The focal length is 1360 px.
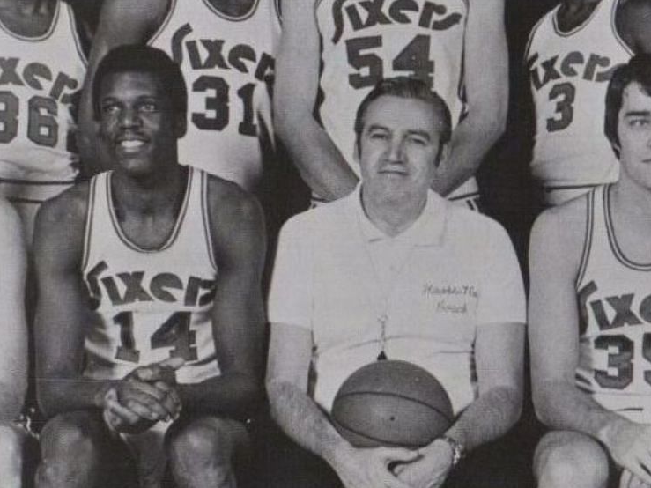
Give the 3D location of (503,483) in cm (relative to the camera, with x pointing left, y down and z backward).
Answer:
(-28, 37, -210)

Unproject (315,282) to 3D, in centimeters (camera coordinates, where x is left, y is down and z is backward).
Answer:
(2, 7, -233)

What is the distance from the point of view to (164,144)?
2.43 metres

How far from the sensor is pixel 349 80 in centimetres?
247

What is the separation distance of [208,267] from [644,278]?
755mm

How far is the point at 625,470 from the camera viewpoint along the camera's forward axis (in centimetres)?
207

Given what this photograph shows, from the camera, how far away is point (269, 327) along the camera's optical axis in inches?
93.0

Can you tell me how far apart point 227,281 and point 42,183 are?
1.46ft

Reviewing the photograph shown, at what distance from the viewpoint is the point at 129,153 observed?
241 cm

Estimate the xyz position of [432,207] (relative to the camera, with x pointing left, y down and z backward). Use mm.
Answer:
(-184, -63, -2343)

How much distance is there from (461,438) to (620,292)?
1.25 ft

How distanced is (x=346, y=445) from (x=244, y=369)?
293 mm

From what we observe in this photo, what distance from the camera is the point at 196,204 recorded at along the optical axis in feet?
7.92

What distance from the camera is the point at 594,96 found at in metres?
2.47

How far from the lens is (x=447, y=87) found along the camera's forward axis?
244 cm

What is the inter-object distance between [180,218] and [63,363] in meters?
0.31

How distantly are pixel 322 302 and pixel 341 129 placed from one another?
358 mm

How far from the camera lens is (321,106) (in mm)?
2507
